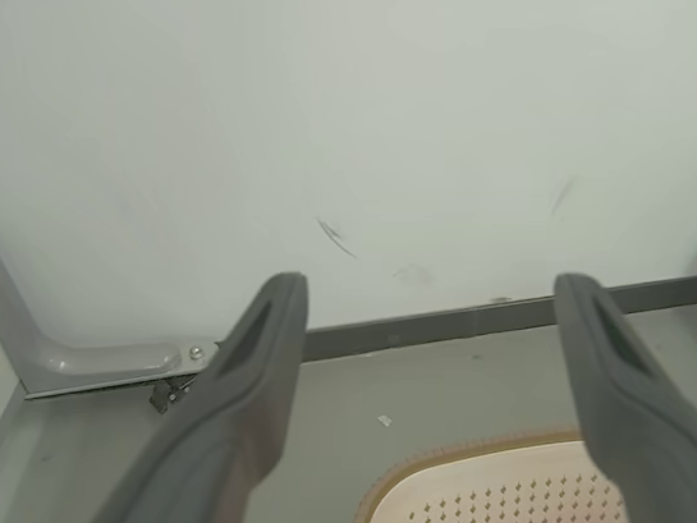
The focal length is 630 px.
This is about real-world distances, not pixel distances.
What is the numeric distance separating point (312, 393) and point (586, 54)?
18.57 inches

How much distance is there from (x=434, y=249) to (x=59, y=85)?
0.40 metres

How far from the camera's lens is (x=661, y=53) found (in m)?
0.58

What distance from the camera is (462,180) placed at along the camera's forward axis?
2.174 ft

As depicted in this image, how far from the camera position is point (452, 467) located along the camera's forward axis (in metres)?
0.47

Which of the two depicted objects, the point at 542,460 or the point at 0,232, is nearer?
the point at 542,460

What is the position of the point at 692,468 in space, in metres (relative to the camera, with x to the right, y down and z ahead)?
(0.036, 0.022, 0.063)

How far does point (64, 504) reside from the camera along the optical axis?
0.67 m

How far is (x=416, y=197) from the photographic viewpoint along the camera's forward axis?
673 mm

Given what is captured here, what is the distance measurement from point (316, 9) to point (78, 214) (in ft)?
1.01

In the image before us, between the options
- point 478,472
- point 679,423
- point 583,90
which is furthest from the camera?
point 583,90

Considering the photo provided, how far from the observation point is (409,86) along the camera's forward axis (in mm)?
595

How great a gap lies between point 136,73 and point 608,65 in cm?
44.2

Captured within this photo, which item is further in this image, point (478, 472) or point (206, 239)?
point (206, 239)

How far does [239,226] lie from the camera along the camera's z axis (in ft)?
2.24

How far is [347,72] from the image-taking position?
585 mm

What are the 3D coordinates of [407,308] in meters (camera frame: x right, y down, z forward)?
(0.072, 0.057, 0.768)

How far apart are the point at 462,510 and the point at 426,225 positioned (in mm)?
305

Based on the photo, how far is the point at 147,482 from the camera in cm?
7.2

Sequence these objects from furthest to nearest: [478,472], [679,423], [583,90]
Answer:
[583,90]
[478,472]
[679,423]

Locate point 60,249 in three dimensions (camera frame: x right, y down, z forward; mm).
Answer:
(-284, -13, 681)

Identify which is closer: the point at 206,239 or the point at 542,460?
the point at 542,460

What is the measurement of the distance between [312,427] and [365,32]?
0.41m
